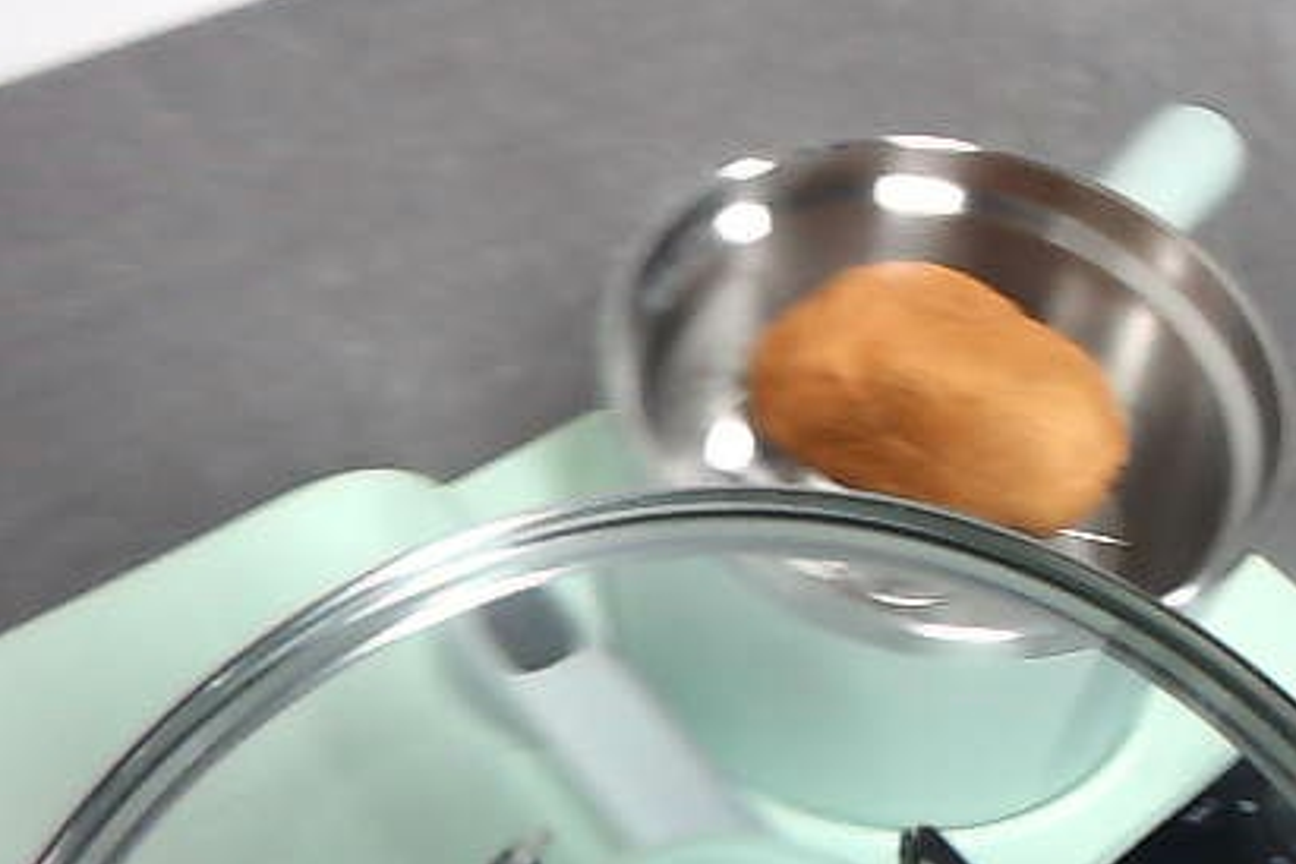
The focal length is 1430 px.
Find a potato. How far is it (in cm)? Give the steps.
Pixel: (941, 392)
Endpoints: (759, 342), (1129, 436)
Apparent span = sqrt((1129 - 759)^2 + (436 - 342)^2) = 382 px
Real span ≈ 9.1 cm
Depth = focal length * real span / apparent span = 1430 * 9.1 / 382 = 34.1 cm
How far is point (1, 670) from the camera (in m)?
0.324
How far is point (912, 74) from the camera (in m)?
0.622
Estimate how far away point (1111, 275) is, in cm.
36.9
